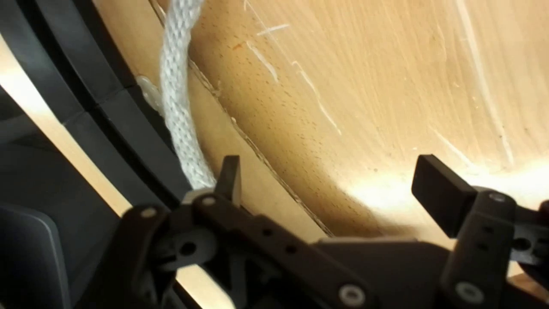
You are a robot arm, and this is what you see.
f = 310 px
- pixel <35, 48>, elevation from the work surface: 7.6cm
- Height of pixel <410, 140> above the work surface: 0.0cm
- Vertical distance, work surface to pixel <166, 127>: 6.0cm
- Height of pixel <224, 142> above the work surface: 5.6cm
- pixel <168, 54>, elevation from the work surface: 6.0cm
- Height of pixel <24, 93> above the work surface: 0.0cm
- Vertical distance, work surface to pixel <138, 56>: 5.5cm
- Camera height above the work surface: 28.0cm
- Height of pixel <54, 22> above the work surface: 7.3cm
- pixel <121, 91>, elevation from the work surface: 7.1cm
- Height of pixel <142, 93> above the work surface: 5.9cm
